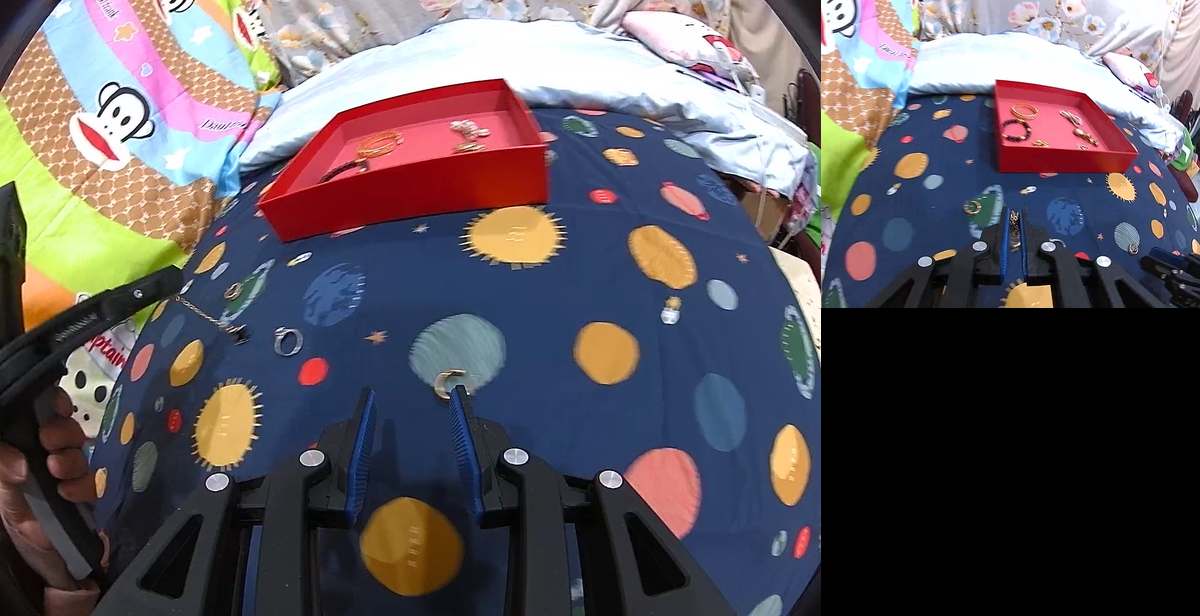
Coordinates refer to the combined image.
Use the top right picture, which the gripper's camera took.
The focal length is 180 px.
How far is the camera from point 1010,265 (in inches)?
6.07

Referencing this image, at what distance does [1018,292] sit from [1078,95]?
0.447 m

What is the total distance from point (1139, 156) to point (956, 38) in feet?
3.250

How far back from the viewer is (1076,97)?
43.2 cm

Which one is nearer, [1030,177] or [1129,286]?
[1129,286]

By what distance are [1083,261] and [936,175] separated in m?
0.210

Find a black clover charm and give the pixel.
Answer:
[1014, 232]

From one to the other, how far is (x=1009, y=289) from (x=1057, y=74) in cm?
60.5

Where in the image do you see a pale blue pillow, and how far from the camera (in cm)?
(985,61), 52.4 cm

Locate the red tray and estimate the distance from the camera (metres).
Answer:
(1060, 158), 0.237 metres

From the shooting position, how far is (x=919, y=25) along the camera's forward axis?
2.185 feet

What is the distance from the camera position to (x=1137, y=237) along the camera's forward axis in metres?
0.188

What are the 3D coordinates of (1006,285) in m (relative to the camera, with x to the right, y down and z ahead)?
(-0.004, 0.126, 0.138)

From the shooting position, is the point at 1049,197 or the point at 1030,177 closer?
the point at 1049,197

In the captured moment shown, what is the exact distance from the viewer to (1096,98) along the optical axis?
0.468 metres

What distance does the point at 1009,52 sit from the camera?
0.715 m

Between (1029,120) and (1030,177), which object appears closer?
(1030,177)

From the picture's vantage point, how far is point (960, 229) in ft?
0.574

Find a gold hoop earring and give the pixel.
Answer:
(972, 208)

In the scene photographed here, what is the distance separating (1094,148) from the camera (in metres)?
0.327

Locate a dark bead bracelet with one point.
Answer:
(1016, 130)

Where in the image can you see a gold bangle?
[1025, 111]

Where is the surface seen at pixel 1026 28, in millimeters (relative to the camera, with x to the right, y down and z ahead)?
(98, -809, 939)
